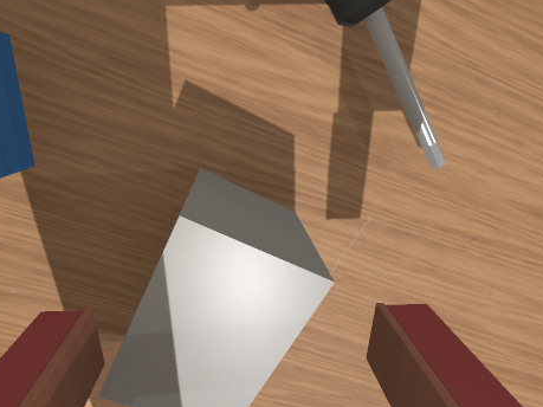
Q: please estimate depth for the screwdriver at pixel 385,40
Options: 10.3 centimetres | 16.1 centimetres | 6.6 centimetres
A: 10.3 centimetres
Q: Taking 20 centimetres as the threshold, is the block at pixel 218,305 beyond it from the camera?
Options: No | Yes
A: No
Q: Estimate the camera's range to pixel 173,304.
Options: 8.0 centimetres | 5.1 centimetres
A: 8.0 centimetres
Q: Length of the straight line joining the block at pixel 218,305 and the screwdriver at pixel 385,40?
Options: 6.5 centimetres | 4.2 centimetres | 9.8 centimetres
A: 9.8 centimetres
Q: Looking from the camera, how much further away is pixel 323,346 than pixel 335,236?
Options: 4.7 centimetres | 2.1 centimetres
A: 2.1 centimetres
